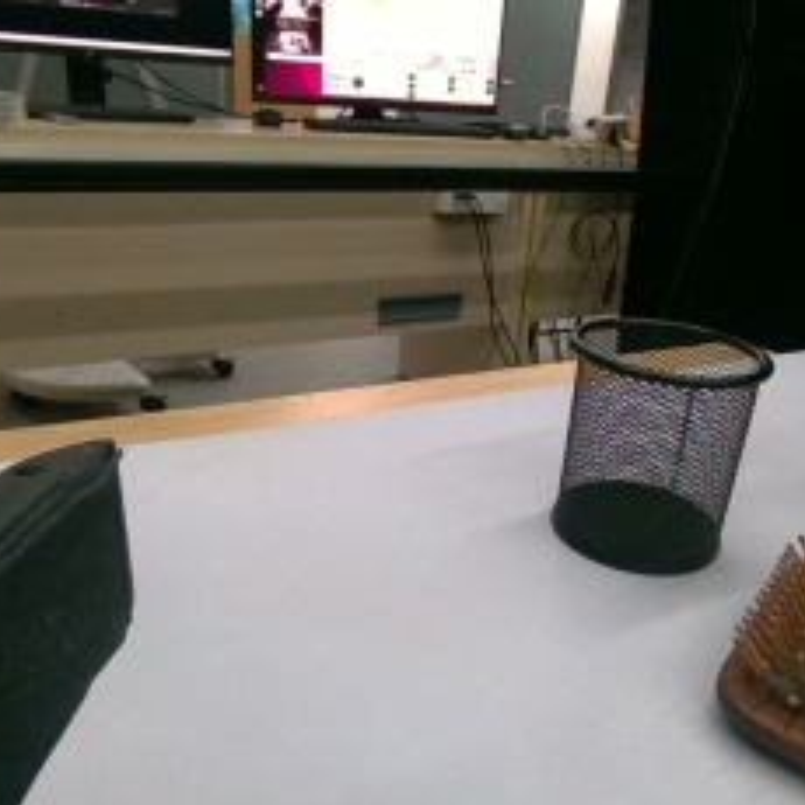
Q1. The cup at (670, 376) width? Roughly is fine.
A1. 7 cm

Q2. The cup at (670, 376), length end to end? Roughly is fine.
A2. 13 cm

